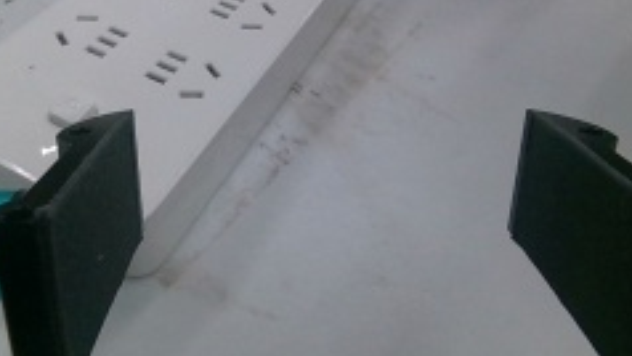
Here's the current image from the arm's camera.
Q1. Figure out the depth difference between the spot at (x=434, y=94) and the closer spot at (x=83, y=22)
Reply in plain English.
A1. From the camera, the spot at (x=434, y=94) is more distant than the spot at (x=83, y=22) by 4.5 centimeters.

Q2. How much distance separates the camera from the strip at (x=165, y=35)? Reply in plain English.
A2. Seen from the camera, the strip at (x=165, y=35) lies at a depth of 20.3 centimeters.

Q3. depth of the spot at (x=630, y=253)
Reply in plain English.
A3. The spot at (x=630, y=253) lies at roughly 8.3 centimeters from the camera.

Q4. camera to the spot at (x=489, y=346) distance pls
Reply in plain English.
A4. From where the picture was taken, the spot at (x=489, y=346) is about 18.0 centimeters away.

Q5. Now find how far the spot at (x=434, y=94) is from the strip at (x=165, y=35). Reply in plain English.
A5. From the strip at (x=165, y=35) to the spot at (x=434, y=94) it is 11.4 centimeters.

